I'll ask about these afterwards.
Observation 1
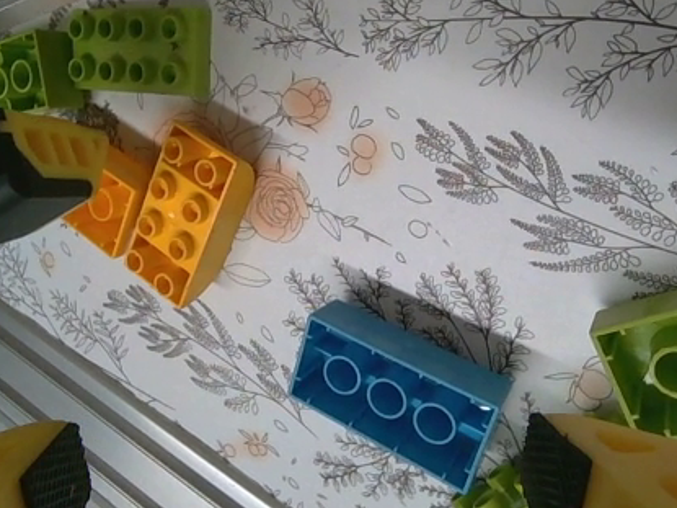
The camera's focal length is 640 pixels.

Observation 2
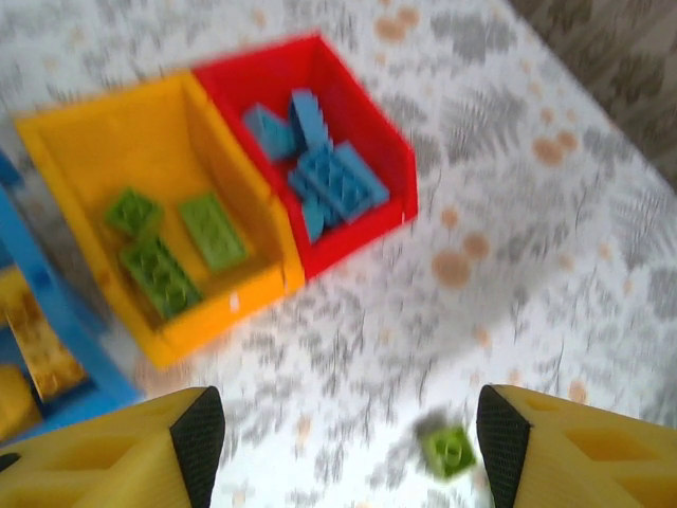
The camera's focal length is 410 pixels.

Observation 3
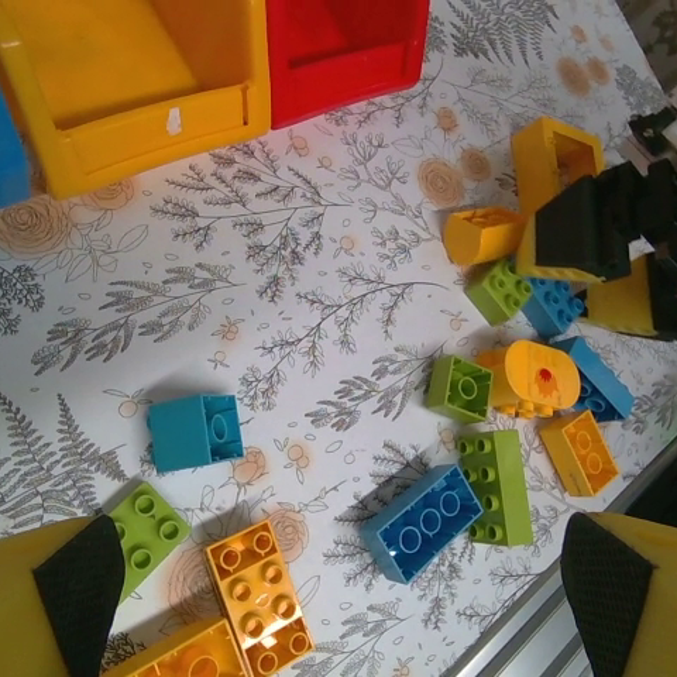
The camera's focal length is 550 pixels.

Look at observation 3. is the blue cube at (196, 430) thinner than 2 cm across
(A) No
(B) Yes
(A)

